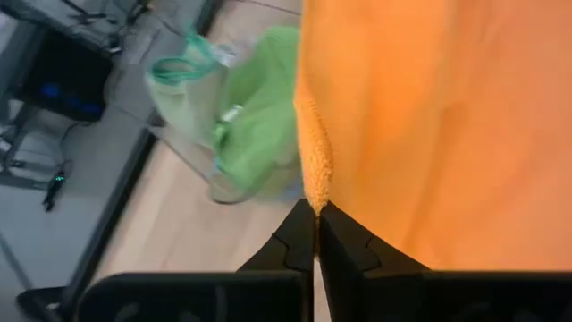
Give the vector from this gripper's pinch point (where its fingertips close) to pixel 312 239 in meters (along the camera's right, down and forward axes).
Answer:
(-0.004, 0.000, -0.036)

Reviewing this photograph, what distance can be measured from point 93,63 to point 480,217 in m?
2.541

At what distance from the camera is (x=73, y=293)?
39.7 cm

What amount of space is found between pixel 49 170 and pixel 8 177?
233mm

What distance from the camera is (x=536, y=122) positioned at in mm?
220

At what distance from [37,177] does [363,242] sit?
2.906 meters

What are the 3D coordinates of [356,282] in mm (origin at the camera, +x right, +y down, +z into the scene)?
(15, 25, 62)

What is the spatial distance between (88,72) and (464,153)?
8.215 feet

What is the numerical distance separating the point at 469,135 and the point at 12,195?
335.7 cm

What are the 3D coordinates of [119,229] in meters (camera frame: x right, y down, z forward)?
(-0.244, 0.095, 0.414)

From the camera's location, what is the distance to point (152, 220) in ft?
1.270

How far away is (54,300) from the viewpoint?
40.5 cm

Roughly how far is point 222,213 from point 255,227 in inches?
1.96

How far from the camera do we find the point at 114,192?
418 millimetres

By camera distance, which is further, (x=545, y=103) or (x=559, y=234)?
(x=545, y=103)

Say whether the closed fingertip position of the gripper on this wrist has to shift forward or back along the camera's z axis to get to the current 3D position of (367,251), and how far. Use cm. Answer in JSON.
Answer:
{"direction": "back", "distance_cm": 4.4}

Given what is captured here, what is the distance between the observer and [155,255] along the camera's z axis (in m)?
0.367

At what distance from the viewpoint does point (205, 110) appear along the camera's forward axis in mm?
295

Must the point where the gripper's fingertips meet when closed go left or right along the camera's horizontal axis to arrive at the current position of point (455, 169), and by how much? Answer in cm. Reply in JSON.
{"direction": "right", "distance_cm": 12.8}

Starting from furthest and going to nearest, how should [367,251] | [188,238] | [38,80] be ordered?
[38,80], [188,238], [367,251]

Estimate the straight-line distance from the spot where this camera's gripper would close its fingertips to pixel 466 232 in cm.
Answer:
17.4

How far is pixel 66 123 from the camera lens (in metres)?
2.379

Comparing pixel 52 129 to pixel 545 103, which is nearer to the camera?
pixel 545 103

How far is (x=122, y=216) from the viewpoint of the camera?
41.8 cm

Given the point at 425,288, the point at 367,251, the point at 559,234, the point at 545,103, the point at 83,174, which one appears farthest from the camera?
the point at 83,174

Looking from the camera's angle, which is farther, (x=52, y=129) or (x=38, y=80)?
(x=52, y=129)

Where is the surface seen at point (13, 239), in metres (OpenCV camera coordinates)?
(-2.147, 0.595, 2.242)
